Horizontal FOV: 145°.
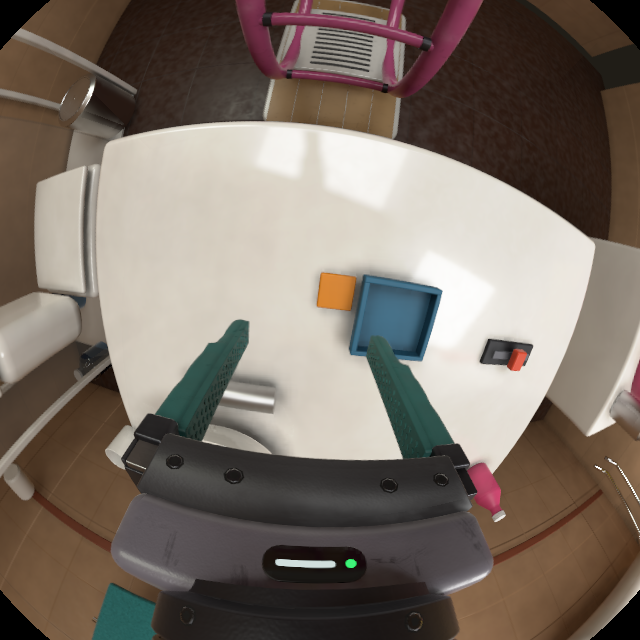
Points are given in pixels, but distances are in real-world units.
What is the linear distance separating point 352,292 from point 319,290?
0.045m

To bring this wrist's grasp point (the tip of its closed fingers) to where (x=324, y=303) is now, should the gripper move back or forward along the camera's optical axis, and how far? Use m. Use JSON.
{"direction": "forward", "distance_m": 0.181}

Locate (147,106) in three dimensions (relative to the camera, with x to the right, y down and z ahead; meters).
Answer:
(-0.878, -1.087, 0.733)

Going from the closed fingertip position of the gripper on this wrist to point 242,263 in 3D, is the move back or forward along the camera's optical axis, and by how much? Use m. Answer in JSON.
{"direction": "forward", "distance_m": 0.165}

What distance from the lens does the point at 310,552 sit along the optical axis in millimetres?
32

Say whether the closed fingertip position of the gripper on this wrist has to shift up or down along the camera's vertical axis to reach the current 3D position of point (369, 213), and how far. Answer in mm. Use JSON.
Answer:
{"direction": "up", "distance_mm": 156}

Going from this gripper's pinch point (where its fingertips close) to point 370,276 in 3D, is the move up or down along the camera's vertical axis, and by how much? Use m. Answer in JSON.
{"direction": "up", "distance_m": 0.070}

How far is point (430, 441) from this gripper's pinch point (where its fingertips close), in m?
0.106

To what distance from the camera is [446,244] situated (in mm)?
328

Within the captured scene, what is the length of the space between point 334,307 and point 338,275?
45 mm

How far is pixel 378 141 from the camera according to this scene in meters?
0.276

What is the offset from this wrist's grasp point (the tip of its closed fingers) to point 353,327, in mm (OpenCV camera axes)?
(54, -2, 186)

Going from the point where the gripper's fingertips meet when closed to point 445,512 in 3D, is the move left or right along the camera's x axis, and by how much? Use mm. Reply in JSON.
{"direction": "right", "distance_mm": 37}

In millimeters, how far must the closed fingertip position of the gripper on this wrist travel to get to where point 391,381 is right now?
67

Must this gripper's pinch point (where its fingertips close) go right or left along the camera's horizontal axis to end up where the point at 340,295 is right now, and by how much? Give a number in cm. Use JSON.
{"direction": "right", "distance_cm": 3.5}

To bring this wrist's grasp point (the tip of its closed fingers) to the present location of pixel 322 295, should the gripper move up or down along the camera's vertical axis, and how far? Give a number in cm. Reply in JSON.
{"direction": "up", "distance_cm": 4.7}

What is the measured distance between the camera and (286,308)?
35.8 centimetres

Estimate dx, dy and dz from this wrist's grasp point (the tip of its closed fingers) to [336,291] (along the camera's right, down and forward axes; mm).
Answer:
(30, -52, 175)

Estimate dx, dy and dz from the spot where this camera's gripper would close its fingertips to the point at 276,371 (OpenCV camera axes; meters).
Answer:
(-0.063, 0.070, 0.227)

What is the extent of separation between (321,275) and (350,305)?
5.9 centimetres
